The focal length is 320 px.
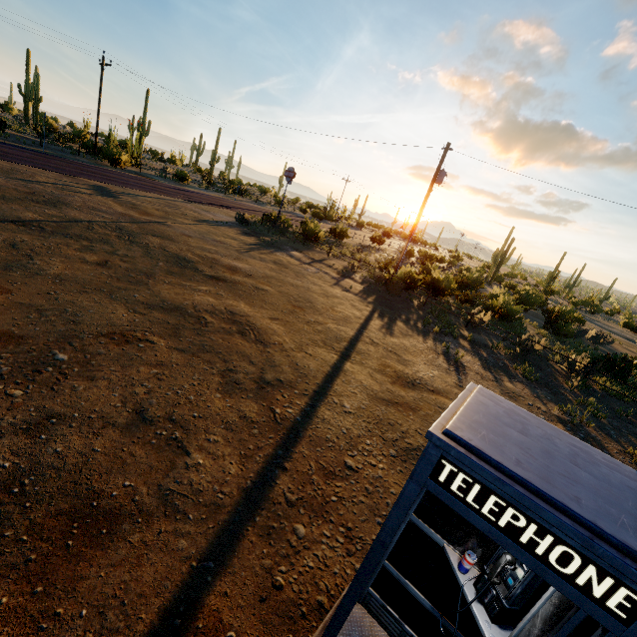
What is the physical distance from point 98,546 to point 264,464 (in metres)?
1.96

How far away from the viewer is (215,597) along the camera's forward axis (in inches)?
116

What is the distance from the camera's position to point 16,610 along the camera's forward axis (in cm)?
247

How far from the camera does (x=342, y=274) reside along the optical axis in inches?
727

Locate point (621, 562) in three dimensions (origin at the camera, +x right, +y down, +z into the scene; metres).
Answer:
(1.13, 0.91, 1.19)

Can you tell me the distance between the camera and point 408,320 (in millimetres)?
14022

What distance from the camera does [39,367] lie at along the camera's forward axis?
189 inches

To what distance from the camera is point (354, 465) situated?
5.03 m

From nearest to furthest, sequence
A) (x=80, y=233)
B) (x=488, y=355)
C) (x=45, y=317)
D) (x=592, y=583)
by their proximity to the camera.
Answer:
(x=592, y=583) < (x=45, y=317) < (x=80, y=233) < (x=488, y=355)

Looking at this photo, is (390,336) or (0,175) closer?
(390,336)

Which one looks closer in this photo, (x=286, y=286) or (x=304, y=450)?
(x=304, y=450)

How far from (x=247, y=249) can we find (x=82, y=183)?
402 inches

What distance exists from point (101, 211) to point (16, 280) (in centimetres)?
817

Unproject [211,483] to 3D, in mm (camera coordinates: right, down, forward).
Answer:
(-1327, 2044, 3954)

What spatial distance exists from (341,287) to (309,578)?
1310 centimetres

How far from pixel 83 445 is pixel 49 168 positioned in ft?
68.2

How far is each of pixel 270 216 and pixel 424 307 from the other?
15748mm

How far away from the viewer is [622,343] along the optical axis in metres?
30.8

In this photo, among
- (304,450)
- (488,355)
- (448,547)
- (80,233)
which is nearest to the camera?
(448,547)

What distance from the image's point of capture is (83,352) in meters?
5.42

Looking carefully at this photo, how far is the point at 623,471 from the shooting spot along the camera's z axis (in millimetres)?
1787

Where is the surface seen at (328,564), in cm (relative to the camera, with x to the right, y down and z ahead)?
(12, 271, 352)
